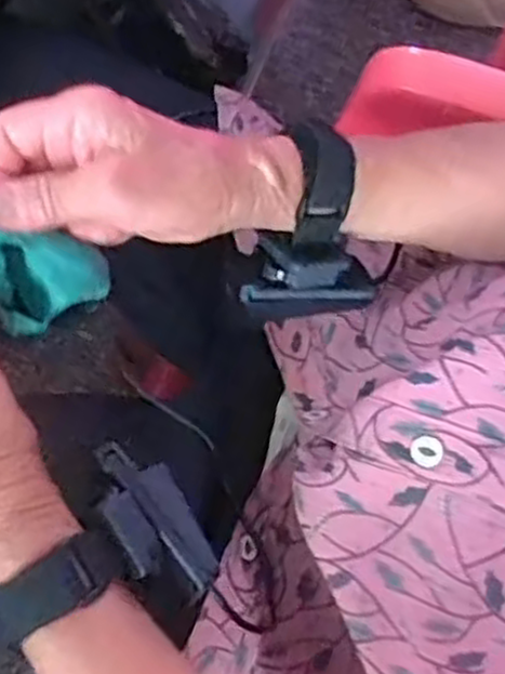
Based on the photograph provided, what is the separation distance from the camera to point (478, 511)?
0.347m

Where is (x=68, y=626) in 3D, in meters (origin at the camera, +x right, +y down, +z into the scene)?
(-0.075, 0.114, 0.318)

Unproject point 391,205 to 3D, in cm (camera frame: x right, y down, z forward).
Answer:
(6.6, -6.6, 39.6)

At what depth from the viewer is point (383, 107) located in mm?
502

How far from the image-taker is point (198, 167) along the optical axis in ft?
1.089

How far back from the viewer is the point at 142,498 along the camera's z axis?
0.349 m

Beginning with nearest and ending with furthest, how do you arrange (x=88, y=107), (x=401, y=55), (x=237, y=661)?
(x=88, y=107) → (x=237, y=661) → (x=401, y=55)

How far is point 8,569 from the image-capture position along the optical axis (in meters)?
0.318

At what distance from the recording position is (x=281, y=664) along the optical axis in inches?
16.58

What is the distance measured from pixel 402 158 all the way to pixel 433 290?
0.078m

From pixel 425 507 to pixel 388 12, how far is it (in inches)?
34.71

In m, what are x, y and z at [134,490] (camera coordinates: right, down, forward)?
(-0.053, 0.066, 0.349)

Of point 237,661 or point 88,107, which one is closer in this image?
point 88,107

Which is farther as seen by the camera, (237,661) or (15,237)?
(237,661)

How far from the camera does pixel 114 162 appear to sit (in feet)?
1.055

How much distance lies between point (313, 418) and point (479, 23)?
0.841 metres

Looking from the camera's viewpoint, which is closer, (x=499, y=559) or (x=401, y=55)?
(x=499, y=559)

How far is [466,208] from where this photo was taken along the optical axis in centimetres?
40.6

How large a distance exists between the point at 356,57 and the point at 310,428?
77.0 centimetres

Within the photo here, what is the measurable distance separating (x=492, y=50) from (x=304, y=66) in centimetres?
25.1

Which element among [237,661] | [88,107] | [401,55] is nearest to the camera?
[88,107]

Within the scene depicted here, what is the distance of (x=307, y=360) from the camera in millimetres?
442

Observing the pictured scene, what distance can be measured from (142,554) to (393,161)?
215 mm
